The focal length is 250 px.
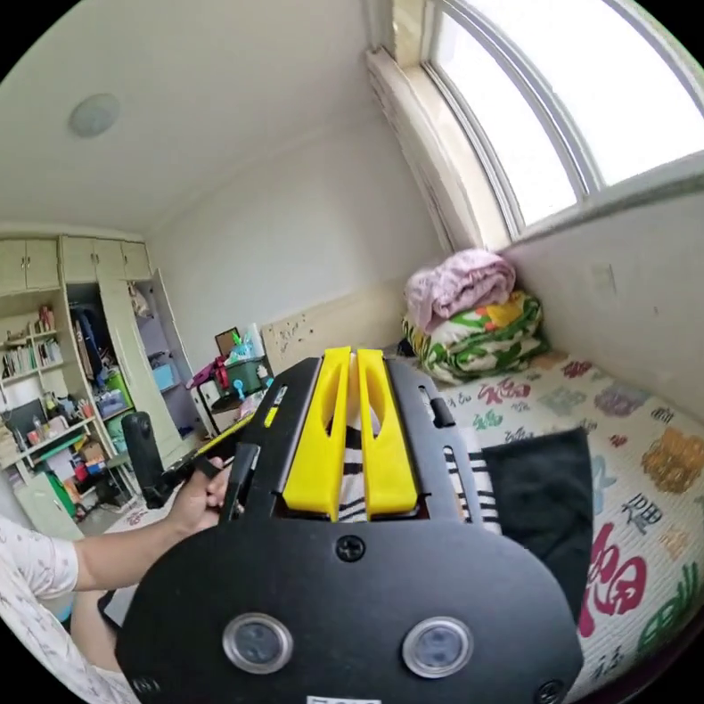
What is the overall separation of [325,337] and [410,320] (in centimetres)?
104.6

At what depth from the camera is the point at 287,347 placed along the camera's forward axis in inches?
108.81

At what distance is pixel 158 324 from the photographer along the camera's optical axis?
3.001 metres

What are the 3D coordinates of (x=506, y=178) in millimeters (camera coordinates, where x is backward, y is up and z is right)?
(-1378, 1278, 1144)

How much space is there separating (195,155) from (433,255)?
2978 millimetres

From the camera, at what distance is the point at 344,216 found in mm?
2457

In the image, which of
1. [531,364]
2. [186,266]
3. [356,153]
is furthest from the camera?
[186,266]

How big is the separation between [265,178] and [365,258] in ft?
5.284

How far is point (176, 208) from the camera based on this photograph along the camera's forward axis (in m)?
2.667

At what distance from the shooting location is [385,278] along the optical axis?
253.1cm

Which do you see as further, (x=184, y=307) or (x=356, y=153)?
(x=184, y=307)

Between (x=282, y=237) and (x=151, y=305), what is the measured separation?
221.0 cm

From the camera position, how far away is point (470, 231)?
1545 mm

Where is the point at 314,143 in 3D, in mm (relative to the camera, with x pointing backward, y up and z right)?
(-2298, 2422, -438)

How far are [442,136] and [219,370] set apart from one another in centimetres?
300.4

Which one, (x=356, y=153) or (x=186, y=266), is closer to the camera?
(x=356, y=153)

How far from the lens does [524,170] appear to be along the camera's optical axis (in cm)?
122.3

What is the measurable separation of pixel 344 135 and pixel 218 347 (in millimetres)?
2951

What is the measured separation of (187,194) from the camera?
8.412ft

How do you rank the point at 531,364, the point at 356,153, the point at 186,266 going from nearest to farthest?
the point at 531,364
the point at 356,153
the point at 186,266

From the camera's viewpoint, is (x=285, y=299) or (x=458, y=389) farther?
(x=285, y=299)

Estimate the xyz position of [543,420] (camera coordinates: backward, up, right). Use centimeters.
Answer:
(-70.3, -23.6, 66.4)

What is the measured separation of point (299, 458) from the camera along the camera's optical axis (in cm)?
6.9
